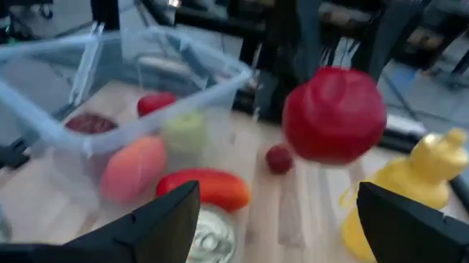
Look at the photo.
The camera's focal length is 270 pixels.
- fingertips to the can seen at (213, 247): 0.20 m
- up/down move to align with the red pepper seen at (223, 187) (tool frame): Down by 0.11 m
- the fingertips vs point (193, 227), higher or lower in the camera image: Higher
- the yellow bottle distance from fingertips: 0.24 m
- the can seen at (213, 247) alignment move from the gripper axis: Left by 0.05 m, down by 0.14 m
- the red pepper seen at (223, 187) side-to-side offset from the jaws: Left by 0.05 m
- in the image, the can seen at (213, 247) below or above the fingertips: Below
